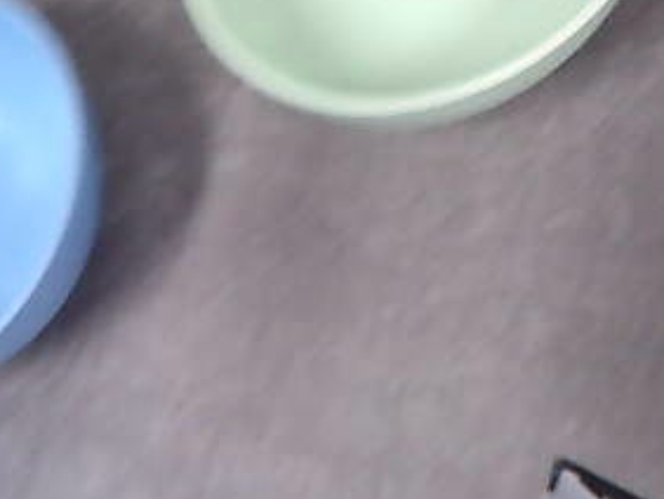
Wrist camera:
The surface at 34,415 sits 14in from the camera.
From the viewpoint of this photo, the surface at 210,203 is 14in away.
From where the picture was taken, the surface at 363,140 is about 14in away.
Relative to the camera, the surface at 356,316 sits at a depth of 13in.
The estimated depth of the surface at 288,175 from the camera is 14in.
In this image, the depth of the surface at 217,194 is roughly 14in.
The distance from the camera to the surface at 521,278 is 13in.
